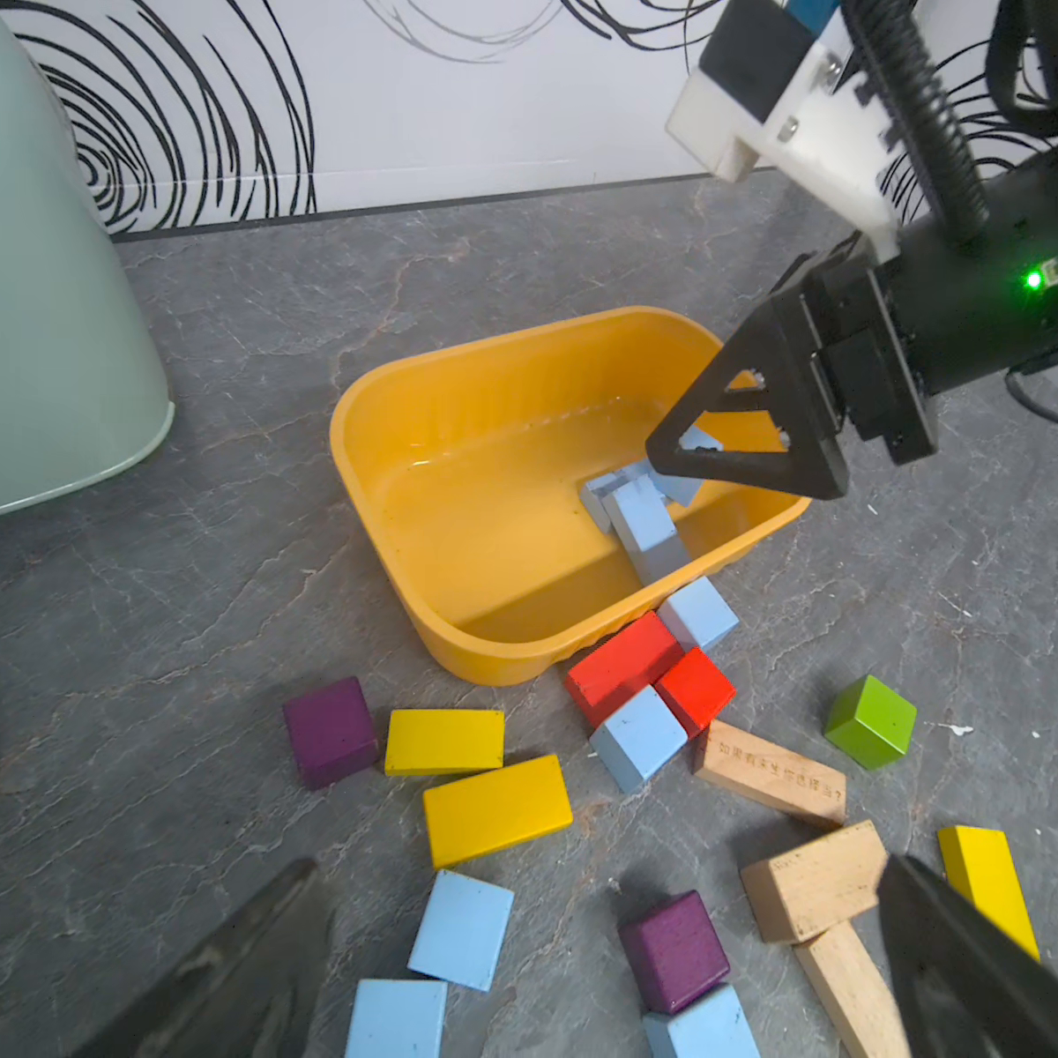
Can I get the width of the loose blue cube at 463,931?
30 millimeters
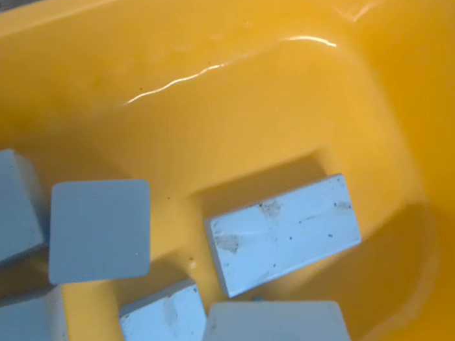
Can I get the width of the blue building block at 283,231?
29 millimeters
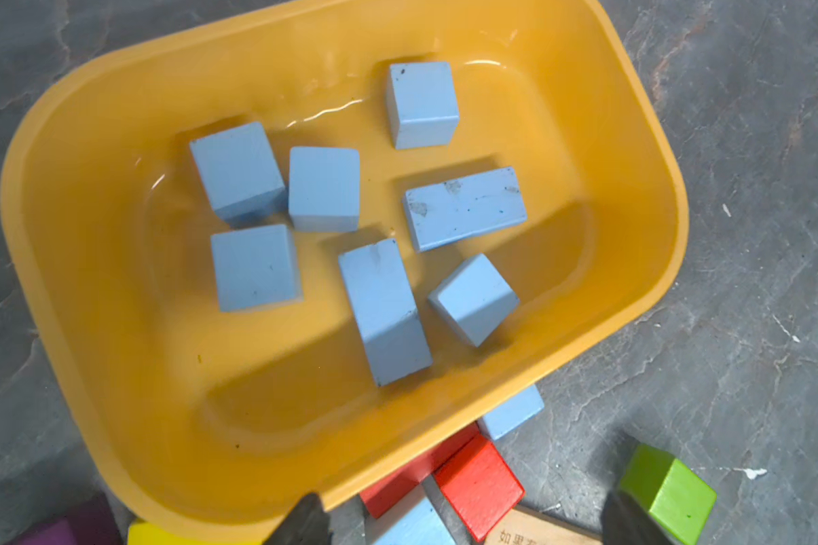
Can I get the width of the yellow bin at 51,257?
165 millimeters
